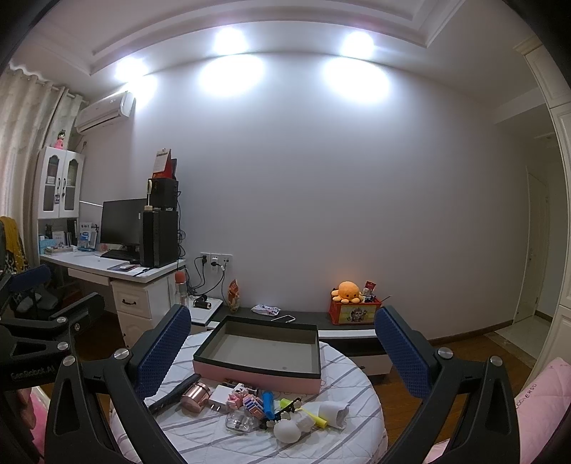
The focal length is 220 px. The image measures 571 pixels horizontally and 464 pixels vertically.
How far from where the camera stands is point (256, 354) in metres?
0.532

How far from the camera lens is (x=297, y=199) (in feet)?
4.913

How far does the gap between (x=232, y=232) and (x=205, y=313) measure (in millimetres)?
594

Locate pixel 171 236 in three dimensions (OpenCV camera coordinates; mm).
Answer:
(-758, -57, 1395)

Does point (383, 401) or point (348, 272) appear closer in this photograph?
point (383, 401)

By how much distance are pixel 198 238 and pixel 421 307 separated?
1.900 meters

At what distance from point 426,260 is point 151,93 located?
2857 mm

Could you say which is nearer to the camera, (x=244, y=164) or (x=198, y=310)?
(x=198, y=310)

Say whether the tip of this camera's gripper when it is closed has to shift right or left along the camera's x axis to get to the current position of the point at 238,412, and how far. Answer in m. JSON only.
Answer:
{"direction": "left", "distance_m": 0.079}

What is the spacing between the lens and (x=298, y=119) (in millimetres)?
1432

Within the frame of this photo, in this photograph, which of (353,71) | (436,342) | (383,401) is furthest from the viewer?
(436,342)

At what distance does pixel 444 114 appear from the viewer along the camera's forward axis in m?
1.353

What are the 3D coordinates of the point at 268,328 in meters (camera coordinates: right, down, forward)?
(-0.037, 0.248, 0.620)

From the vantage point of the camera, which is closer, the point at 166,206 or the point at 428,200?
the point at 166,206

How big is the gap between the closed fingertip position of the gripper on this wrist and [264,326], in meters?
0.538

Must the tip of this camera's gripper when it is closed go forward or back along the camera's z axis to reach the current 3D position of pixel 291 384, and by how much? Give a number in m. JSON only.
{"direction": "forward", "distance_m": 0.261}

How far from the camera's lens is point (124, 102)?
132.5 cm

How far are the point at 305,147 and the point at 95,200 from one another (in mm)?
2034

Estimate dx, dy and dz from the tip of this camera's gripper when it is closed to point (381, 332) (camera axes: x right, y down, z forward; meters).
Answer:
(0.051, 0.010, -0.029)

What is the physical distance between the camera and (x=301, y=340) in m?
0.604

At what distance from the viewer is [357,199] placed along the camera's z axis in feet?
4.860

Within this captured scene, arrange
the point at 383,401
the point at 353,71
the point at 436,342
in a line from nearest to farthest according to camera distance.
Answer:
the point at 383,401
the point at 353,71
the point at 436,342

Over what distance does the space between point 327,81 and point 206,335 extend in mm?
1861

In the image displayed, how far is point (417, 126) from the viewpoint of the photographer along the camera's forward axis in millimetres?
1392

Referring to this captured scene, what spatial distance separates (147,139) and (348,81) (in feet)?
5.786

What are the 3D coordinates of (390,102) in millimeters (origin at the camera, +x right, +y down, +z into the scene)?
(911, -1183, 1379)

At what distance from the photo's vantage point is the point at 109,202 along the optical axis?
4.585 ft
